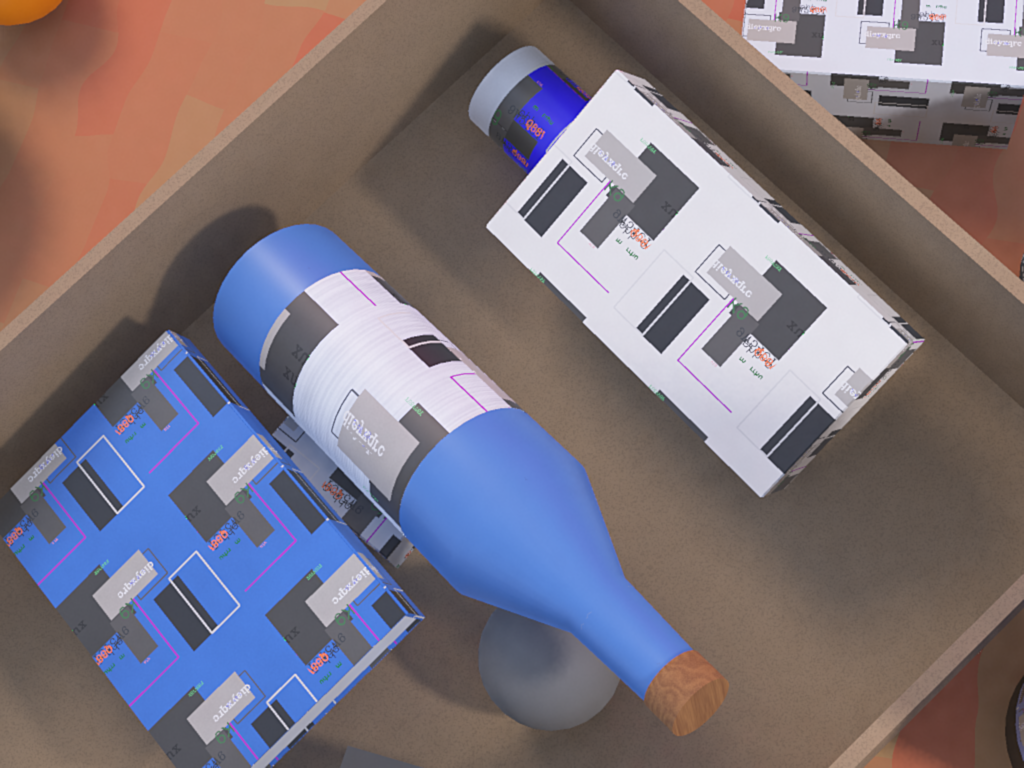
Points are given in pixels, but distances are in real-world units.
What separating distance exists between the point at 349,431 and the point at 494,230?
13.1 cm

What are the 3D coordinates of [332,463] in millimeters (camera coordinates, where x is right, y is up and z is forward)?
(-87, -39, 899)

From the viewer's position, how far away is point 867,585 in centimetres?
87.8

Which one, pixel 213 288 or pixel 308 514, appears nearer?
pixel 308 514

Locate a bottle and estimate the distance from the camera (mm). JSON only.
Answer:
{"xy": [449, 458], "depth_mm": 779}

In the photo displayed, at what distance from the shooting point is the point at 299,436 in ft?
2.970

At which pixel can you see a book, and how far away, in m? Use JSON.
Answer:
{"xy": [202, 565], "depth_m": 0.847}

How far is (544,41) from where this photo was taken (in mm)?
979

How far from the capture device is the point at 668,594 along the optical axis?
2.918 ft

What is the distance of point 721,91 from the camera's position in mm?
895

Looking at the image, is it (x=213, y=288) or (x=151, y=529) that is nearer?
(x=151, y=529)

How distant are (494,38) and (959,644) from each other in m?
0.411

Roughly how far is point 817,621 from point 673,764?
9.6cm

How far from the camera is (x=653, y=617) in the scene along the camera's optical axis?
2.456 feet

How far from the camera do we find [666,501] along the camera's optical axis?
2.959 ft

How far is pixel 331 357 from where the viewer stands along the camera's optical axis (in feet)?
2.698

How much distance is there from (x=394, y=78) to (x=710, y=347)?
0.219 metres

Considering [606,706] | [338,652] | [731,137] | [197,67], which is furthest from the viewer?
[197,67]

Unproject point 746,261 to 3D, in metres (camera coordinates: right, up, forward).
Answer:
(0.105, 0.055, 0.834)
